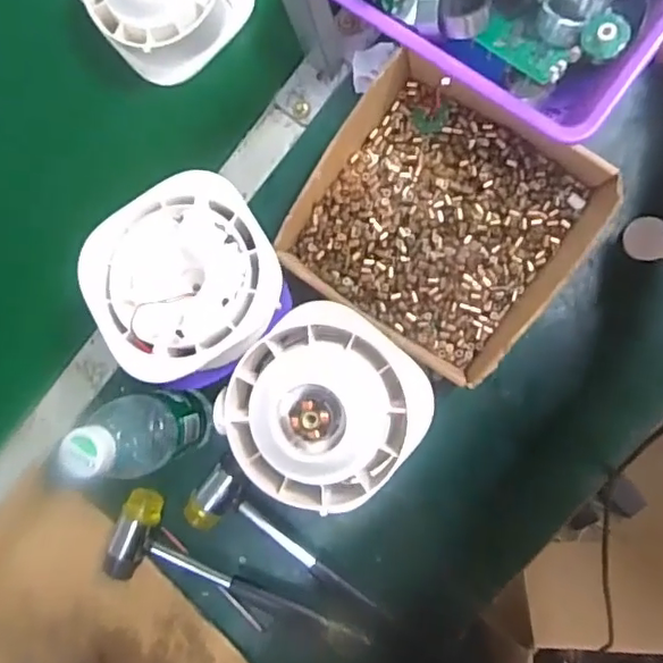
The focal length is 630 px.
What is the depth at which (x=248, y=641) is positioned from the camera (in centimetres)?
58.7

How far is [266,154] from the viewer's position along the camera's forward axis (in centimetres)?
58.1

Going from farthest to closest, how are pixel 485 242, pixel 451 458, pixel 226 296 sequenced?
1. pixel 451 458
2. pixel 485 242
3. pixel 226 296

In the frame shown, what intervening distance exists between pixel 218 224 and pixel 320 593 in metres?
0.337

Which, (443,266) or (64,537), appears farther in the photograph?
(64,537)

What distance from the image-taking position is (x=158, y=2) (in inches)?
21.44

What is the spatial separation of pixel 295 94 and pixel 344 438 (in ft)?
1.060

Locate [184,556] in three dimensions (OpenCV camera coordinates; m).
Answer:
(-0.138, 0.212, 0.591)

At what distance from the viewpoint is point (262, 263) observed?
1.509 feet

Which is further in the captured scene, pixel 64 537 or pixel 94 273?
pixel 64 537

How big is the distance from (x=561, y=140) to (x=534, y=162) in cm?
5.7

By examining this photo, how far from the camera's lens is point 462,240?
20.43 inches

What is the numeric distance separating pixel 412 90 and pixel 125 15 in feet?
0.852

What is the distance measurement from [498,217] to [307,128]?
188 millimetres

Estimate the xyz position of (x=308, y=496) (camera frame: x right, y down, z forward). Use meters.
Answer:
(-0.016, 0.116, 0.442)

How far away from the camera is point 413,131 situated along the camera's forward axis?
0.547 m

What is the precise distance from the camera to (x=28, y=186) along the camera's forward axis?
940 millimetres

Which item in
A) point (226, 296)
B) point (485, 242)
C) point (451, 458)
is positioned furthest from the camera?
point (451, 458)

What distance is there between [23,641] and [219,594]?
211 millimetres

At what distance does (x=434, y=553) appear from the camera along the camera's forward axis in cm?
55.8

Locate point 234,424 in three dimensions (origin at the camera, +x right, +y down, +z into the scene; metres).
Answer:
(-0.069, 0.066, 0.446)

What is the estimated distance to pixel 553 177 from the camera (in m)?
0.532

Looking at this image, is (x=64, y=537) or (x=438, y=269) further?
(x=64, y=537)
